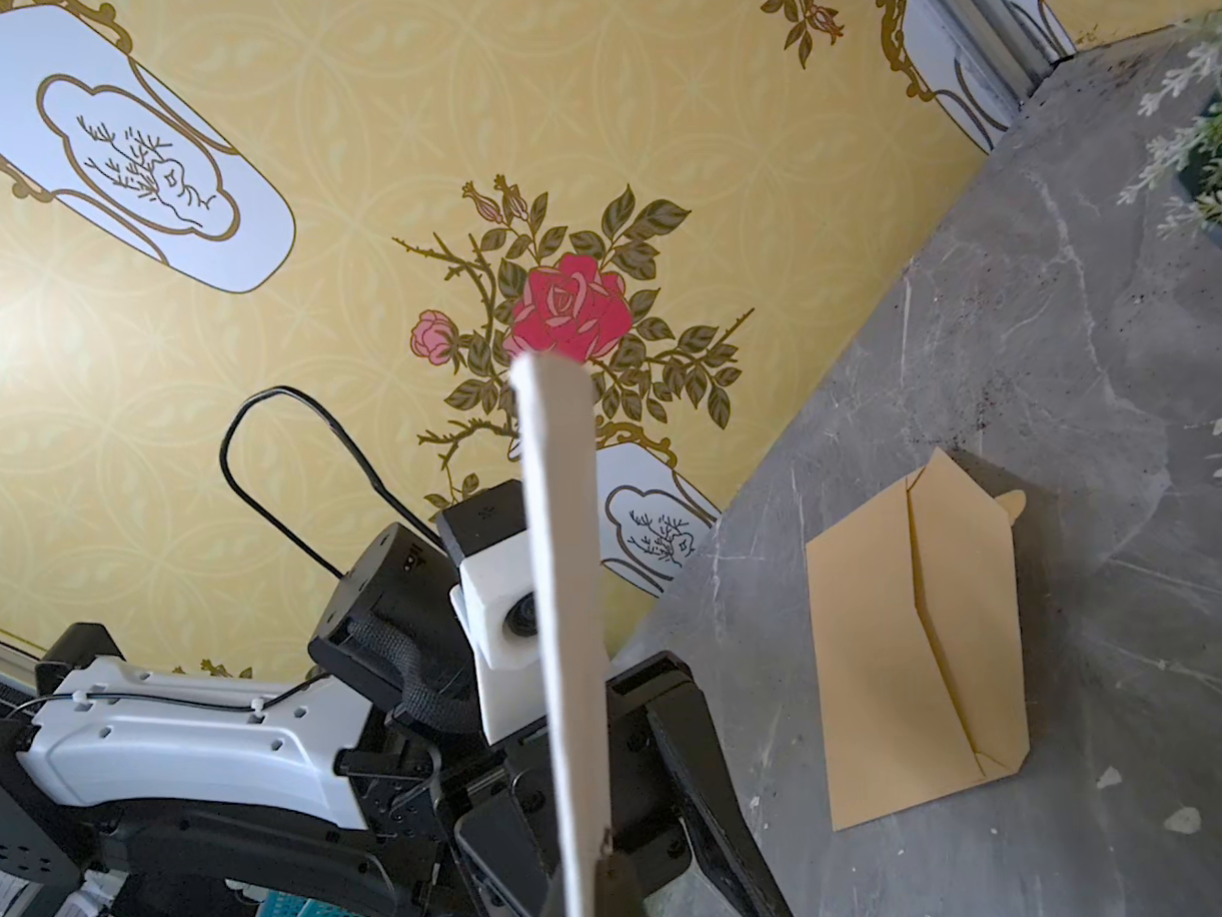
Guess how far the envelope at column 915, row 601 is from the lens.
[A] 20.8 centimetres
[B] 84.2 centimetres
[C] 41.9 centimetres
[C]

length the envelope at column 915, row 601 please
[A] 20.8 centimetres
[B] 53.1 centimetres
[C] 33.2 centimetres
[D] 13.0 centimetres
[A]

